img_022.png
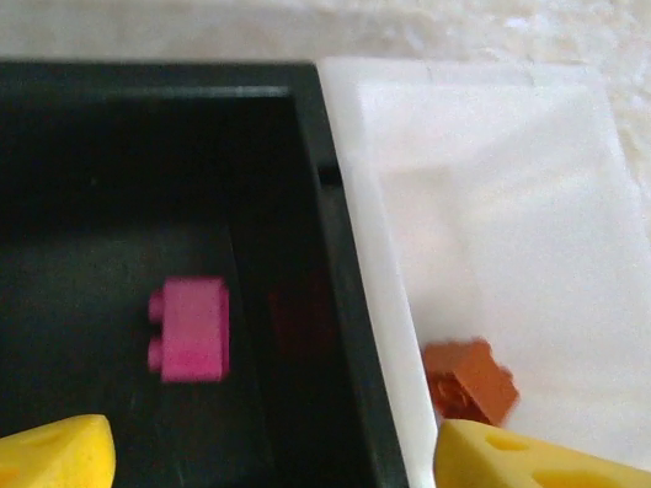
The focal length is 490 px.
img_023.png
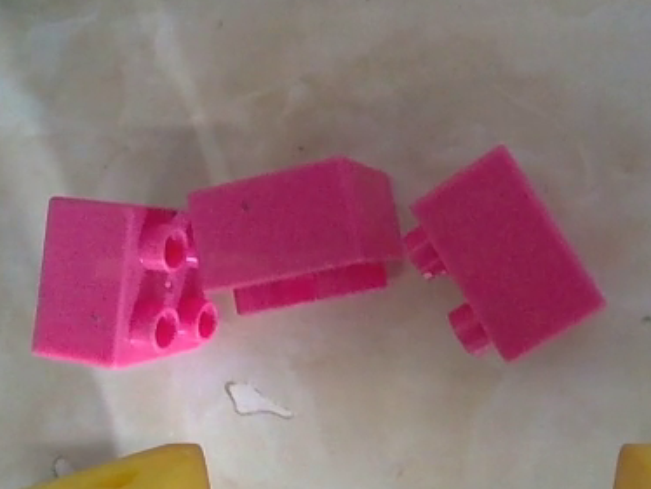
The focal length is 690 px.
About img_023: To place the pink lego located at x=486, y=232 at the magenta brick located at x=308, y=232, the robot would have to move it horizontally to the left in the image.
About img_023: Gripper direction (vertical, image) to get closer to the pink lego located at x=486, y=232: up.
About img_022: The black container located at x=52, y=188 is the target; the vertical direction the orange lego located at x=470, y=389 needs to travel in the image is up.
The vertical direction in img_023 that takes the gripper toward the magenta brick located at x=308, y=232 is up.
